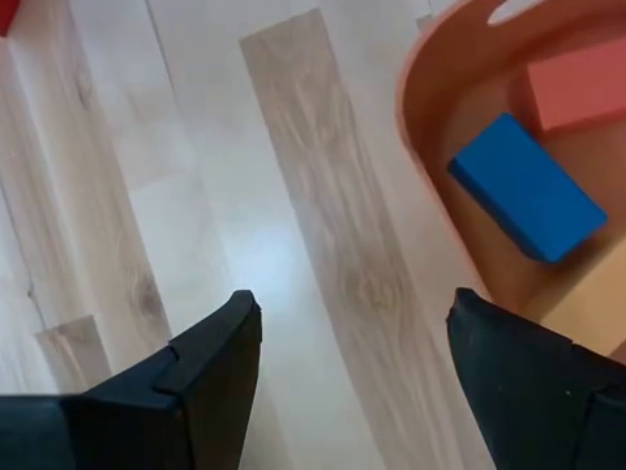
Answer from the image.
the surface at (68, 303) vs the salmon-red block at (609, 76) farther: The surface at (68, 303)
